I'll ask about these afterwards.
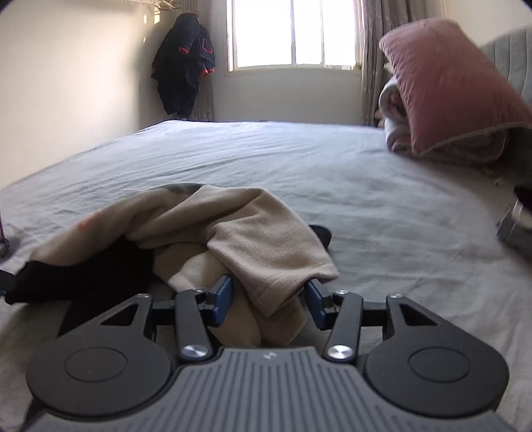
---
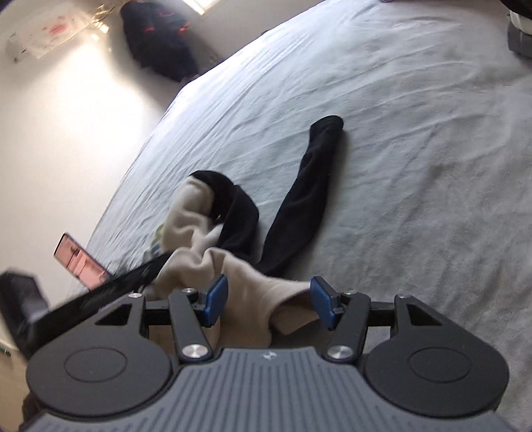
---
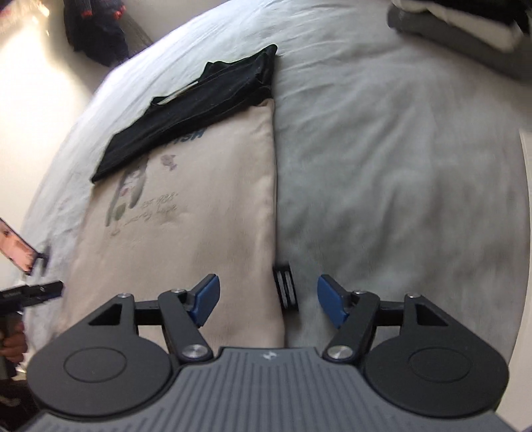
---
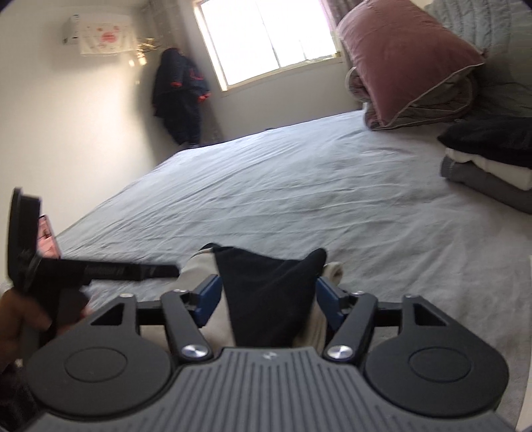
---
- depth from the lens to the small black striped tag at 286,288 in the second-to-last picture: 0.16 metres
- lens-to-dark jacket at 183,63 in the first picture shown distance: 1.94 metres
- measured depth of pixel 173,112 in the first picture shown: 2.14 metres
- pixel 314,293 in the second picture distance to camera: 0.12 metres
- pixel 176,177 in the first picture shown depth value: 0.54 metres
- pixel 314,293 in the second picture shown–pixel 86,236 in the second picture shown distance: 1.91 metres
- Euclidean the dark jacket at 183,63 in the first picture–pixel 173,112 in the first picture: 0.51 metres
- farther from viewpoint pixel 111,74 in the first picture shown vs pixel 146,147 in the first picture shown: pixel 111,74 in the first picture shown
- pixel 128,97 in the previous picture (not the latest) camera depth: 0.64 metres
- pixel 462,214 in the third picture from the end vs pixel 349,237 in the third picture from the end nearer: pixel 462,214 in the third picture from the end
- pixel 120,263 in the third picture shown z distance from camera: 0.26 metres
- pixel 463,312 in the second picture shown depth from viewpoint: 0.11 metres
